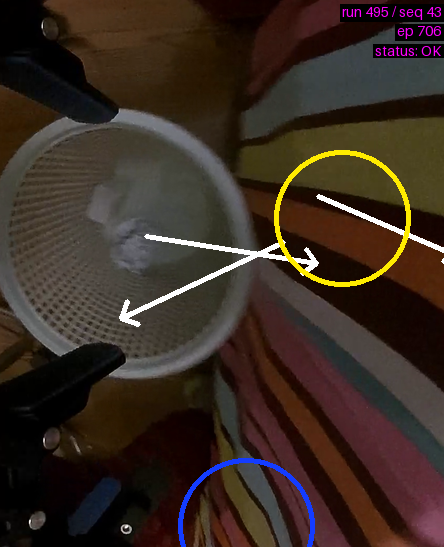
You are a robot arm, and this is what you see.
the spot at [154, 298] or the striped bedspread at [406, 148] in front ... striped bedspread at [406, 148]
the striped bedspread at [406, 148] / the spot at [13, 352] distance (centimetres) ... 54.2
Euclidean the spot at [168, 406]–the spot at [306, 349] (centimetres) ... 54.5
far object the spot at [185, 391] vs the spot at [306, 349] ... spot at [185, 391]
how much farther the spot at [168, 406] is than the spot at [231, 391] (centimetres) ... 32.1
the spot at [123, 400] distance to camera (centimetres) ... 61.3
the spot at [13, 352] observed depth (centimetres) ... 42.4
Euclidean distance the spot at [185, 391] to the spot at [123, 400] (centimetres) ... 13.9
